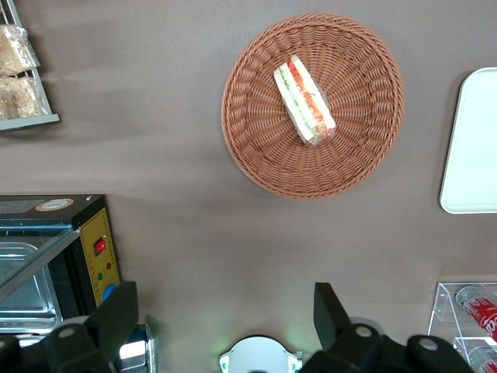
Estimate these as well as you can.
If the tray located at x=470, y=178 were nudged toward the picture's centre line, which way would it travel, left or right?
[A] right
[B] left
B
Starting from the centre of the picture, which direction leads toward the tray located at x=470, y=178, left or right?
[A] left
[B] right
B
